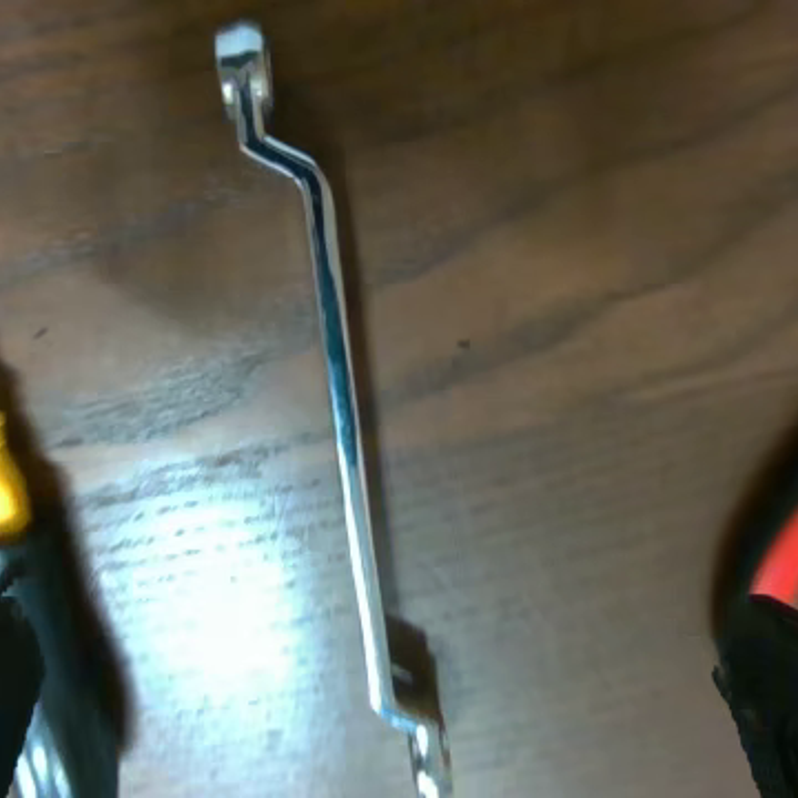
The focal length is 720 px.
Going by the image alone, is the metal wrench at (240, 47) on the right or the left of the black-and-yellow screwdriver at (9, 553)?
right
Based on this camera view, which vertical direction (up or down) moves the gripper away from the metal wrench at (240, 47)?
down
Which is it in the photo: is the black-and-yellow screwdriver at (9, 553) up or down from the metal wrench at (240, 47)?
down
